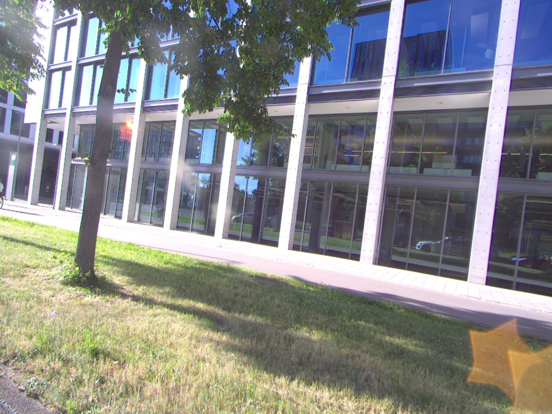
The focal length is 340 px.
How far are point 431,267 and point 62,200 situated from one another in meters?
24.9

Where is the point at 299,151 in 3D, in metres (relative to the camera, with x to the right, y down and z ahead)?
(1.07, -2.38, 15.50)

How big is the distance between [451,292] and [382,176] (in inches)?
208

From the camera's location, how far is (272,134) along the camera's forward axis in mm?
5956

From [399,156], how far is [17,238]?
50.9 ft

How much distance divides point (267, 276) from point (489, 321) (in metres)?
4.82

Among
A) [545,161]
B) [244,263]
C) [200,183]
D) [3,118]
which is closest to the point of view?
[244,263]

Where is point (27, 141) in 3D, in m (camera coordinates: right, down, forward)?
(-31.79, -8.08, 42.27)

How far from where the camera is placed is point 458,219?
14103 mm

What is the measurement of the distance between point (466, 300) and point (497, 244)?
228 inches

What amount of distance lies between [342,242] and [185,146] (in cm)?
1442

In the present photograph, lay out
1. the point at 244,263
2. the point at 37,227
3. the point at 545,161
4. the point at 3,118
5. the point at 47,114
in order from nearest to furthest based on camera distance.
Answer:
1. the point at 244,263
2. the point at 37,227
3. the point at 545,161
4. the point at 47,114
5. the point at 3,118

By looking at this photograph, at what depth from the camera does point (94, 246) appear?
5.27 meters

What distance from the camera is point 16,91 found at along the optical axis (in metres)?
11.4

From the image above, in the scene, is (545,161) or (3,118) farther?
(3,118)

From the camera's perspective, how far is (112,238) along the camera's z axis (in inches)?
508

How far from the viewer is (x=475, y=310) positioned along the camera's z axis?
787 centimetres

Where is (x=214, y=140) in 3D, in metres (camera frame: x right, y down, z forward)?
(-4.04, -4.20, 22.34)

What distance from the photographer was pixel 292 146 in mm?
15663

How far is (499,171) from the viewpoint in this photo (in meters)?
11.9

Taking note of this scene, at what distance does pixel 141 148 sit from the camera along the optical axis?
21.3 meters

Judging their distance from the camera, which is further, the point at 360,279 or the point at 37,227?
the point at 37,227

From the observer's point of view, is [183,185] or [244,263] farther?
[183,185]
